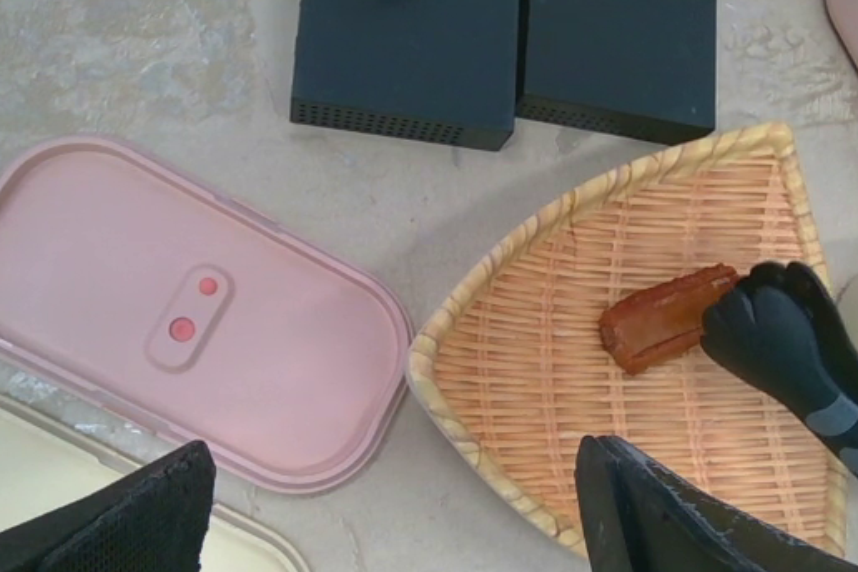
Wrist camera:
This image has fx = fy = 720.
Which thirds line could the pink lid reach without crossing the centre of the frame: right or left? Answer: Left.
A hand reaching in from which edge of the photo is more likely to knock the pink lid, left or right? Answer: Left.
